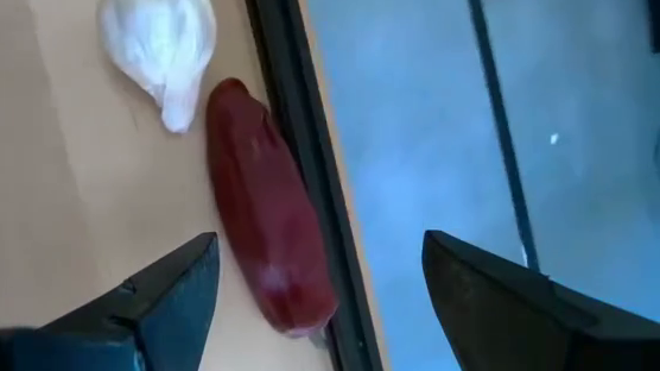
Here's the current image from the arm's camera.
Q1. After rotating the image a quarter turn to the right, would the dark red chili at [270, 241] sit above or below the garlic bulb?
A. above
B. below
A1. B

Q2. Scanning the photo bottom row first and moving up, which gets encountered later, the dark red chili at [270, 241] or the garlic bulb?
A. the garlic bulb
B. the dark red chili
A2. A

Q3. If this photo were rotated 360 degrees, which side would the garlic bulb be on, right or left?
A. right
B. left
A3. B

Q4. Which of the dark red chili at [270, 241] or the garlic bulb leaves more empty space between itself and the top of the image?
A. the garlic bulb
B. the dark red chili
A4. B

